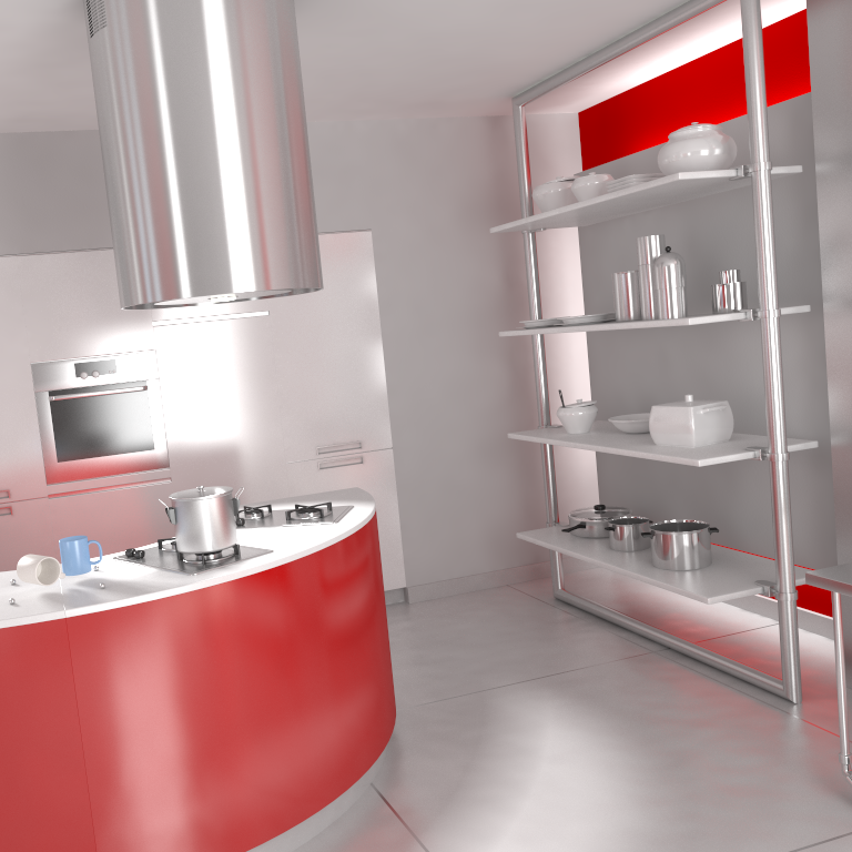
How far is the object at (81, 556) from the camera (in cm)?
284.1
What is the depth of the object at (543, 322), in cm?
475.7
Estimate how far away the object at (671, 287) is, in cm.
374.8
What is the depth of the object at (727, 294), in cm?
372.1
